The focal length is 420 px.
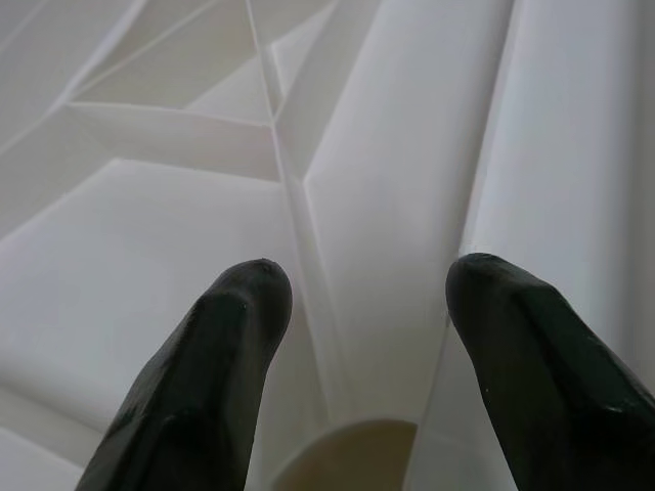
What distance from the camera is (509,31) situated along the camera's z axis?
0.186 meters

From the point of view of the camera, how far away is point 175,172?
0.199m

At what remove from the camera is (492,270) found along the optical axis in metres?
0.086

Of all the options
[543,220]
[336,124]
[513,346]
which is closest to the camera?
[513,346]

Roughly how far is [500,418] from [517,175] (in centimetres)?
9.7

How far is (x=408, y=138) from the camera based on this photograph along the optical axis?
0.173 meters

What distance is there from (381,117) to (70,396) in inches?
6.40

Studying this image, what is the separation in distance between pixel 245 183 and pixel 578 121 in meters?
0.136

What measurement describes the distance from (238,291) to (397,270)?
0.080 m

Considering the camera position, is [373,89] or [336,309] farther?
[373,89]

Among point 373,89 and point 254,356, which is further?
point 373,89

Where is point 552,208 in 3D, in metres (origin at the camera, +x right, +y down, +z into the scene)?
(0.074, -0.012, 0.140)

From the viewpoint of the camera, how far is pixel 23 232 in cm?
20.1

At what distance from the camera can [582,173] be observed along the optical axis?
14.6 centimetres

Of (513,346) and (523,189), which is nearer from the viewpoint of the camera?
(513,346)

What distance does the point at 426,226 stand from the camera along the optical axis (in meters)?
0.148

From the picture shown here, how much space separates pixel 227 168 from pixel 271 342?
0.121 m

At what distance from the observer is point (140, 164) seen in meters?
0.208

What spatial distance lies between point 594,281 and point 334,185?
3.99 inches

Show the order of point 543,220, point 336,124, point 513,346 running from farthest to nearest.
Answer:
point 336,124
point 543,220
point 513,346

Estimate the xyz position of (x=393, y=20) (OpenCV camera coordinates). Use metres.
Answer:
(0.032, -0.116, 0.216)

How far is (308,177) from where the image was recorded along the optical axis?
182 mm

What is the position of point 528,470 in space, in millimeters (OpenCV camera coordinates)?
(32, 36, 66)
